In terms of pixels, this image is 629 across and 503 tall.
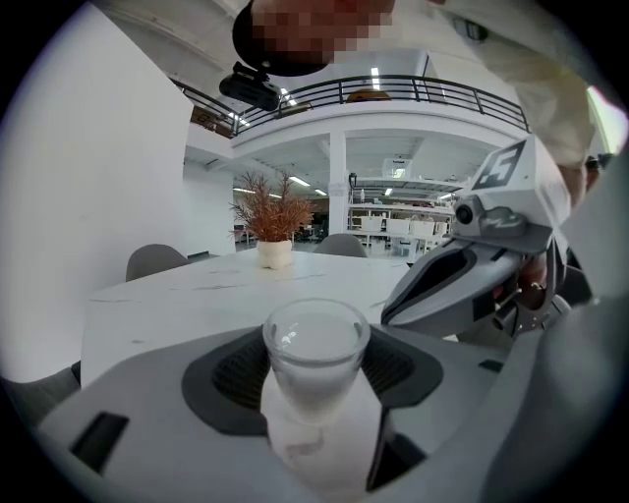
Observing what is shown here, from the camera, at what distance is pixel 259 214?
35.9 centimetres

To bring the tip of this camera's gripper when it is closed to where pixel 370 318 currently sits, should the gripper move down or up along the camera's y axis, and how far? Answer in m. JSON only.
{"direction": "down", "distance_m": 0.049}

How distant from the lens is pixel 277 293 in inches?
11.17

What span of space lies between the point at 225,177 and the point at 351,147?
395.5cm

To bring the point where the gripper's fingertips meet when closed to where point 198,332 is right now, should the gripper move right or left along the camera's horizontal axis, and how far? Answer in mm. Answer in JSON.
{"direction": "left", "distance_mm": 166}

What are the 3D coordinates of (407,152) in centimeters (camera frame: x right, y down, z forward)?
(218.6, -233.4, 279.5)

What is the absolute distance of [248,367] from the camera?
6.5cm

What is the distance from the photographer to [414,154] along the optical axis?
2603mm

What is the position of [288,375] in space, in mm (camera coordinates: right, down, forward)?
(-14, 64, 62)

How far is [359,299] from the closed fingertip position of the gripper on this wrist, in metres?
0.175

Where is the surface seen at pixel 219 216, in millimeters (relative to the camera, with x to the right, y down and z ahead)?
(-3044, -1103, 4202)

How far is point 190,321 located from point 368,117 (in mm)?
2964

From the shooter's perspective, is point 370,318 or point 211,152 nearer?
point 370,318

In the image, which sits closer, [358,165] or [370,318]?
[370,318]

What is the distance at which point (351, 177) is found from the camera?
7.259 feet

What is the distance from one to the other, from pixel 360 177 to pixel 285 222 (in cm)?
222.4

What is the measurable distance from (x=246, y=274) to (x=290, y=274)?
4.72 inches

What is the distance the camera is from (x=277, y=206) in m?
0.361

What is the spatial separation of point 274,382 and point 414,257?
2729mm

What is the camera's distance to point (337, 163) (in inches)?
85.00

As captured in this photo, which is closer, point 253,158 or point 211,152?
point 211,152

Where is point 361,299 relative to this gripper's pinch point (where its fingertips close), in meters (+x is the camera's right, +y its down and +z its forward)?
(0.079, 0.037, 0.154)

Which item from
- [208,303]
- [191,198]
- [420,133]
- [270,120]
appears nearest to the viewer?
[208,303]

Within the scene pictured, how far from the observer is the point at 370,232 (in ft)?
7.275

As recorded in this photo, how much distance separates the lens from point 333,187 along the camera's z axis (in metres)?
2.262

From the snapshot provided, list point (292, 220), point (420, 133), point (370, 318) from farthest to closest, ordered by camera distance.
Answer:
point (420, 133)
point (292, 220)
point (370, 318)

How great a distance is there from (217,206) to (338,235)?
4.638 meters
